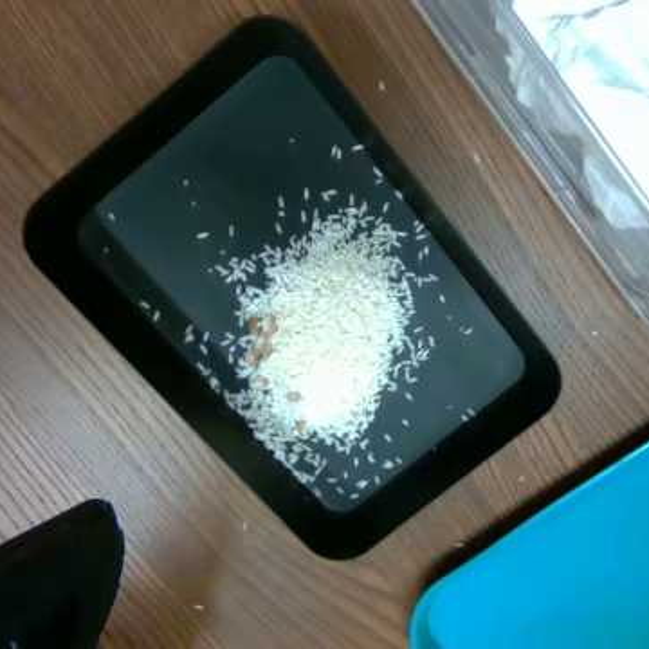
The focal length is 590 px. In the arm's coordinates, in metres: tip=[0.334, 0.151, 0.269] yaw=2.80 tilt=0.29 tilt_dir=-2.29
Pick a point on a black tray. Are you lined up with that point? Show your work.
Black tray: pixel (188, 177)
Where the gripper would land: (356, 296)
Offset right in the picture ≈ -0.099 m
Offset up in the picture ≈ 0.071 m
Picture right, in the arm's axes = (cos(yaw), sin(yaw)) = (cos(2.80), sin(2.80)) = (-0.942, 0.335)
Picture up, in the arm's axes = (-sin(yaw), cos(yaw)) = (-0.335, -0.942)
Move = offset right × picture right + offset up × picture up = -0.099 × (-0.942, 0.335) + 0.071 × (-0.335, -0.942) = (0.069, -0.100) m
Goal = tip + move = (0.334, 0.151) + (0.069, -0.100) = (0.403, 0.051) m
Length of the move = √(0.069² + (-0.100)²) = 0.121 m
Lined up (within 0.02 m)? 0.121 ≥ 0.02, so no
